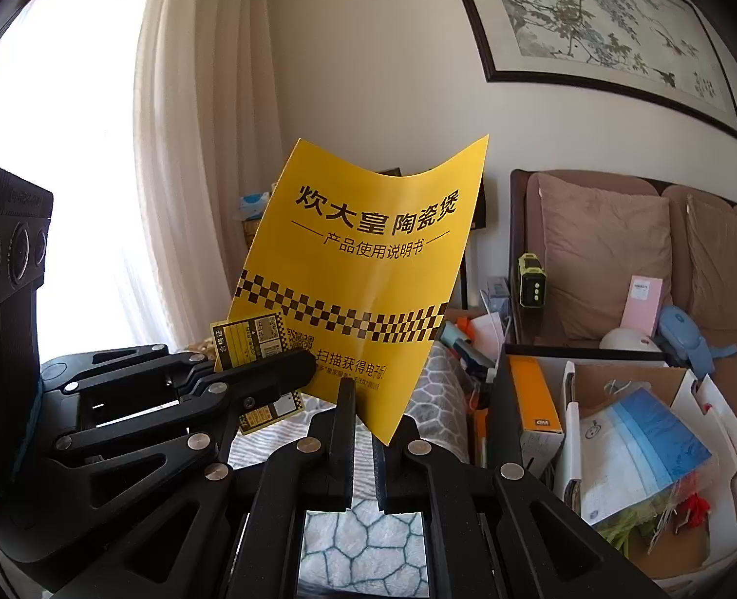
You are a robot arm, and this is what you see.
the surface at 477,135 / the surface at 455,373 distance: 96.7 cm.
the surface at 369,282 distance from lens: 13.7 cm.
the surface at 392,316 z-depth: 12.2 cm.
